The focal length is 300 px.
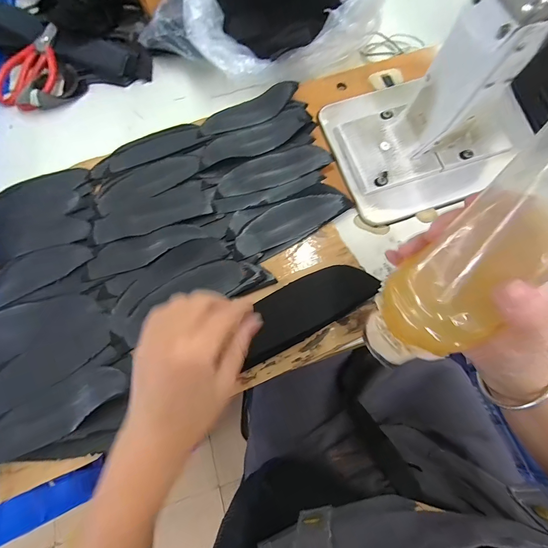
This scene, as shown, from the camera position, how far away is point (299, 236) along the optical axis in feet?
1.115

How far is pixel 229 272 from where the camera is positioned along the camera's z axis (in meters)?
0.322

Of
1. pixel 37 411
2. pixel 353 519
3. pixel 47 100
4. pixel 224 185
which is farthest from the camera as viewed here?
pixel 47 100

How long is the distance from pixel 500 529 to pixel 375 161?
0.351 metres

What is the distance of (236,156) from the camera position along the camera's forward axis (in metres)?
0.381

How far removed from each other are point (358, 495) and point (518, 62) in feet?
1.407

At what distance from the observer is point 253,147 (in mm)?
383

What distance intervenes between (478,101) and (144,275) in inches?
14.94

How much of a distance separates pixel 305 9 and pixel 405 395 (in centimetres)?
62.3

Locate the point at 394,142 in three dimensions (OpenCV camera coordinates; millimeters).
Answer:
(147, -160, 362)

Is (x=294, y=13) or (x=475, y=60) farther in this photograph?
(x=294, y=13)

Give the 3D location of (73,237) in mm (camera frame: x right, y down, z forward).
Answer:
(-235, -43, 348)

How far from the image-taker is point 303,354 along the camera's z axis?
0.294 m

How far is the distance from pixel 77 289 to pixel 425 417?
0.512 meters

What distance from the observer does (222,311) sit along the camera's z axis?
0.724 ft

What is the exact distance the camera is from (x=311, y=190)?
0.358m

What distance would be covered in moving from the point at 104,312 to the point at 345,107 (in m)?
0.381

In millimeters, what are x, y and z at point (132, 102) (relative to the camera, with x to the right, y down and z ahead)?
(-216, -263, 455)

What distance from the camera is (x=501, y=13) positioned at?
0.222m

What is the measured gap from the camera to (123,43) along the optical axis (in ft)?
1.545

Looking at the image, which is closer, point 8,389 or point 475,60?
point 475,60

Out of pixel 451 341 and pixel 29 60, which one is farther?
pixel 29 60

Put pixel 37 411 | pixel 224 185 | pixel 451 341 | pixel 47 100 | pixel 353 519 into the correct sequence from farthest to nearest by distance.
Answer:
pixel 47 100 > pixel 224 185 > pixel 37 411 > pixel 353 519 > pixel 451 341
